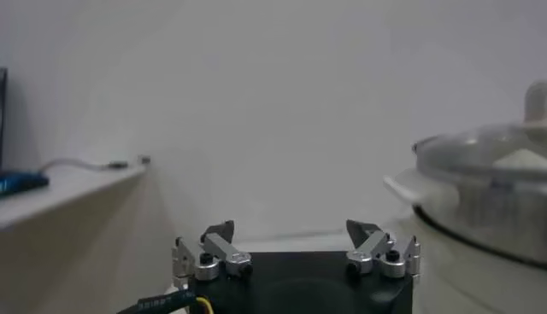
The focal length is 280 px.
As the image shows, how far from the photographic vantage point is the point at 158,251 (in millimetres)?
661

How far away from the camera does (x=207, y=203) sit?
2.092 ft

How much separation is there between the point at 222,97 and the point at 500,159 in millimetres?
487

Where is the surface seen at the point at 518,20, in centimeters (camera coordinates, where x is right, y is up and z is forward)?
(46.3, 26.6, 53.3)

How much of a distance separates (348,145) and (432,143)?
0.767ft

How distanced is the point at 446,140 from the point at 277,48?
362mm

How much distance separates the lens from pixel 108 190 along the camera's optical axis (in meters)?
0.64

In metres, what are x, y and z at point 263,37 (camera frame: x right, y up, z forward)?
(-0.026, 0.249, 0.572)

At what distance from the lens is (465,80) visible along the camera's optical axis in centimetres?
55.9

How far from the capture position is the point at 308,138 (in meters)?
0.60

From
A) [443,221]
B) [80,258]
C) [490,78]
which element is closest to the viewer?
[443,221]

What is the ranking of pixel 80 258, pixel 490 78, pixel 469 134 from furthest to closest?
1. pixel 80 258
2. pixel 490 78
3. pixel 469 134

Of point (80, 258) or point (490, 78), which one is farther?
point (80, 258)

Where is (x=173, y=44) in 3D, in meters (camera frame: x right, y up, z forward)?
(-0.216, 0.241, 0.586)

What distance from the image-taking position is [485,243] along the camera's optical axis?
0.758ft

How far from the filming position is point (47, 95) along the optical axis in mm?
621

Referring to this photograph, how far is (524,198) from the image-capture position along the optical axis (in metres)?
0.20

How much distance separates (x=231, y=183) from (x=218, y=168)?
4.3 cm

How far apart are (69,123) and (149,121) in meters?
0.19

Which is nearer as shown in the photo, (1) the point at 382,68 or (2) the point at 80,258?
(1) the point at 382,68

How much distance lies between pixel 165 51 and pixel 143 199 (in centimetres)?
33.1

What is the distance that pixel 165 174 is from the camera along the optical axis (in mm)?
632
